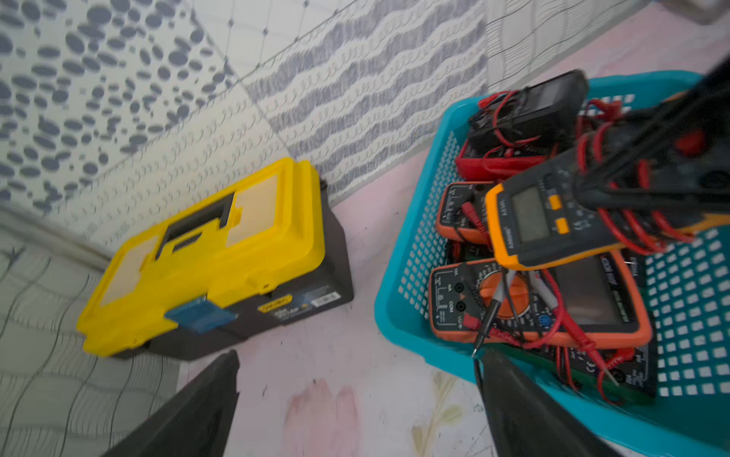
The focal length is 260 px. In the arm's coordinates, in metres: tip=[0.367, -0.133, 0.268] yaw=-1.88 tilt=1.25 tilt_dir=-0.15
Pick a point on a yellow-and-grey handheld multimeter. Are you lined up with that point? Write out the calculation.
Yellow-and-grey handheld multimeter: pixel (533, 221)
Spot straight below the gripper: (462, 436)
Offset right in the picture ~ 0.099 m
Offset up in the picture ~ 0.095 m
Picture right, in the arm's axes = (cos(yaw), sin(yaw)) = (cos(-1.88), sin(-1.88)) = (-0.304, -0.953)
Picture up, in the arm's axes = (-sin(yaw), cos(yaw)) = (0.953, -0.304)
Move = offset right * picture right + offset up * picture up = 0.099 * (-0.304, -0.953) + 0.095 * (0.953, -0.304) = (0.060, -0.123) m
New position = tip + move = (0.367, -0.133) + (0.060, -0.123) = (0.427, -0.256) m
Length of the move = sqrt(0.060**2 + (-0.123)**2) = 0.137 m
Lined up (within 0.02 m)? 0.137 >= 0.02, so no
